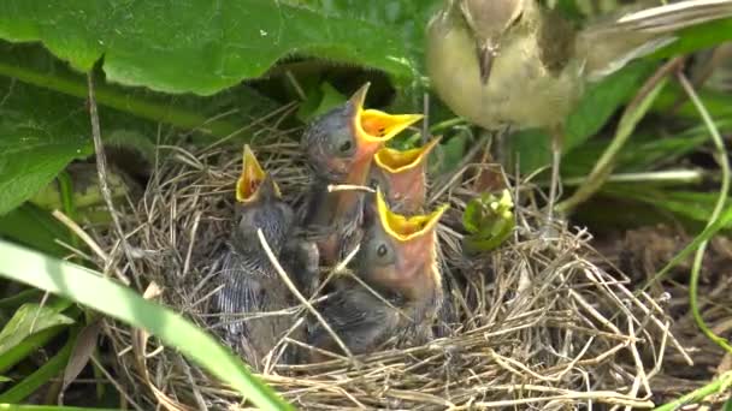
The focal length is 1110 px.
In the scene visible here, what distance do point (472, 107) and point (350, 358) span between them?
702mm

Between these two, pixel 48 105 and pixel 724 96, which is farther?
pixel 724 96

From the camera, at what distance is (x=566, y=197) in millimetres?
2756

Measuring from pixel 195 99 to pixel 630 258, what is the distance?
107 centimetres

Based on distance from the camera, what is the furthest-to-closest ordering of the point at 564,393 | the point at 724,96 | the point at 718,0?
the point at 724,96 → the point at 718,0 → the point at 564,393

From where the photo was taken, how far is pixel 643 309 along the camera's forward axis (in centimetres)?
217

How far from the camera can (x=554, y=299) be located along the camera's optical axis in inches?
85.7

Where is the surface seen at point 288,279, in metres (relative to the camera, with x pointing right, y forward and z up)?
(-0.14, 2.06, -0.14)

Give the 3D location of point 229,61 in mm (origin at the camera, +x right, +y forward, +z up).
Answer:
(-260, 2109, 274)

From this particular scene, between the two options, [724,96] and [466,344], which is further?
[724,96]

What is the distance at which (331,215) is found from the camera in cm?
224

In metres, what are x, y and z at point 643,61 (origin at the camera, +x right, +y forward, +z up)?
(0.70, 2.80, 0.36)

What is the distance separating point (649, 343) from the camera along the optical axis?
7.32 ft

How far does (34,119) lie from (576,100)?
1202 millimetres

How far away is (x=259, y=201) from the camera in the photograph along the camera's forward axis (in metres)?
2.23

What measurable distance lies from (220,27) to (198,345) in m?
0.89

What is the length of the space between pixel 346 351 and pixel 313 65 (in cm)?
77

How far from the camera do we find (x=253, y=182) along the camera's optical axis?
2268 millimetres

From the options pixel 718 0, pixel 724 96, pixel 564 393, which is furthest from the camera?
pixel 724 96

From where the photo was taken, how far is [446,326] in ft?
7.12

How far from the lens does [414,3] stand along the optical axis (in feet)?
8.57

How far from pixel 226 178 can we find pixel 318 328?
0.45 m

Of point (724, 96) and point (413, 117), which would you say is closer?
point (413, 117)
